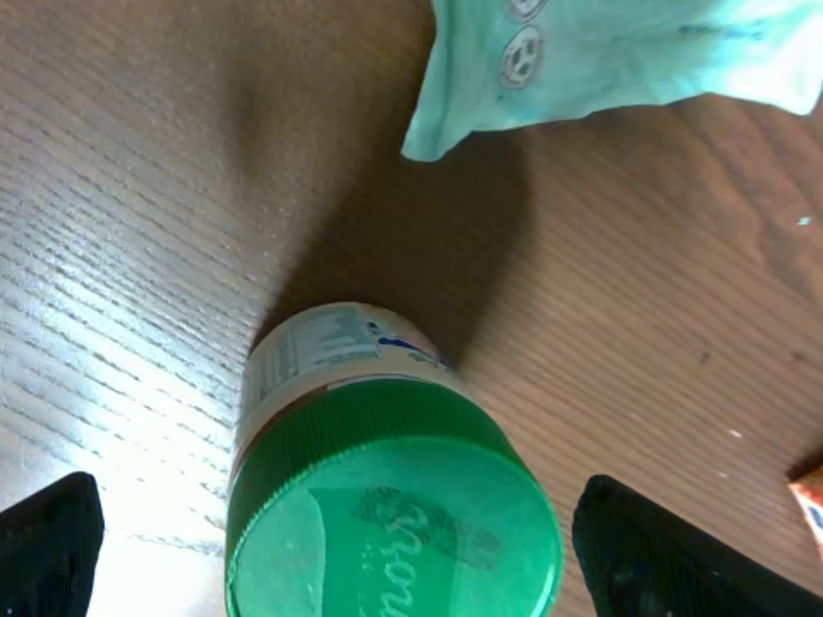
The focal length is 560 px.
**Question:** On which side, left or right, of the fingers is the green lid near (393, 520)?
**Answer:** right

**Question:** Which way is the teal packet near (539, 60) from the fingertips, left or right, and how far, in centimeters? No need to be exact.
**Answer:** 5 centimeters right

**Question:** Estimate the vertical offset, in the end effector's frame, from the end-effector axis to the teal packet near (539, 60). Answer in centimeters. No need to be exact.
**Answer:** 7 centimeters up

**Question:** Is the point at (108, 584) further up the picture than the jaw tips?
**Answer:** no

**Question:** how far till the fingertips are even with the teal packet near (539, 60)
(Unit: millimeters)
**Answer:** roughly 74 millimeters

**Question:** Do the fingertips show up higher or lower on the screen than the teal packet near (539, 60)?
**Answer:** lower

